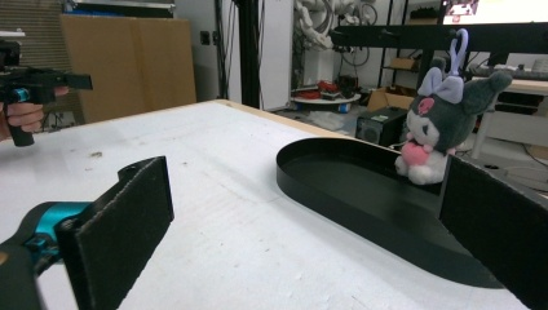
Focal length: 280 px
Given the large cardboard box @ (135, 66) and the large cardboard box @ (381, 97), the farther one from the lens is the large cardboard box @ (381, 97).
